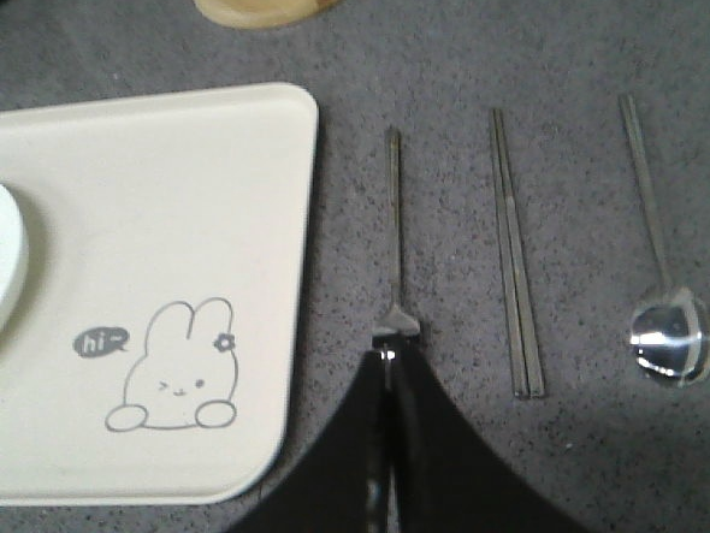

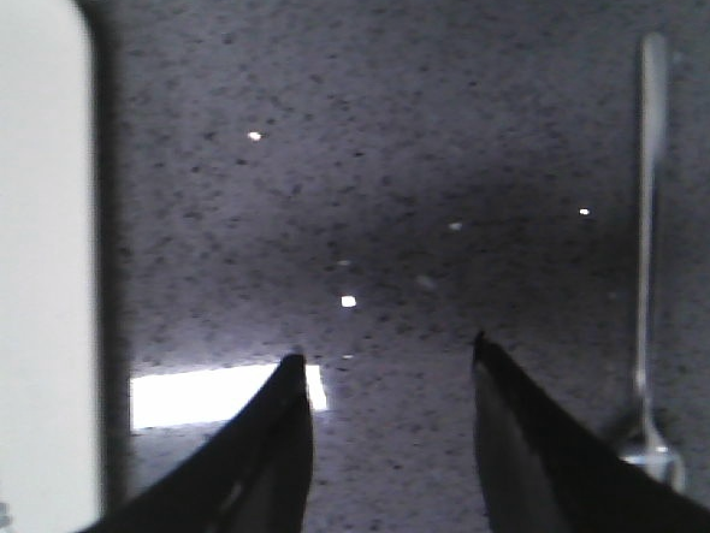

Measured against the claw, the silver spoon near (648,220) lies right.
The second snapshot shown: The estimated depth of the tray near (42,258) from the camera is 203 mm.
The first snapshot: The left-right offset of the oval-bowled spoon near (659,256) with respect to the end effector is 137 mm right.
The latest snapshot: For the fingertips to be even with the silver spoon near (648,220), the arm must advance 106 mm.
